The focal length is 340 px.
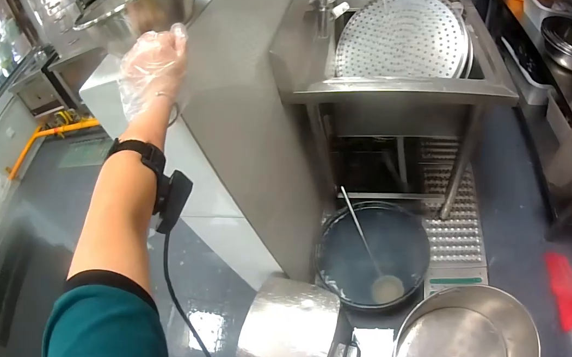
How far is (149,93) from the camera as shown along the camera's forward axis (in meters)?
0.40

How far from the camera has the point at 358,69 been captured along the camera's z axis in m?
1.14

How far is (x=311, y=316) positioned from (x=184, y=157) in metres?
0.60

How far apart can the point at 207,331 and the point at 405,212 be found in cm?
102.7

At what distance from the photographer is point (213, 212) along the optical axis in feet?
3.45

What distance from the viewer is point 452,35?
919 mm

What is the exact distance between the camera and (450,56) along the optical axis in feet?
3.05

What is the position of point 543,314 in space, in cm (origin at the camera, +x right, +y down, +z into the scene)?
(118.6, 64.6, 113.0)

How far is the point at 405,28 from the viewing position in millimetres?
1057

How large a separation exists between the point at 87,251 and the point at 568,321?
5.387 ft

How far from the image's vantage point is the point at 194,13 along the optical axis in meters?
0.52

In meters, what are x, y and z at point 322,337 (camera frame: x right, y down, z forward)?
(0.086, 0.428, 0.828)

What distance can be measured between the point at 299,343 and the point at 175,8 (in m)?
0.82

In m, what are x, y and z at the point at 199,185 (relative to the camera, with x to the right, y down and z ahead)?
(-0.279, 0.021, 1.057)

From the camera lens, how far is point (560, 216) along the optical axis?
1063mm

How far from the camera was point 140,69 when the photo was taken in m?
0.40
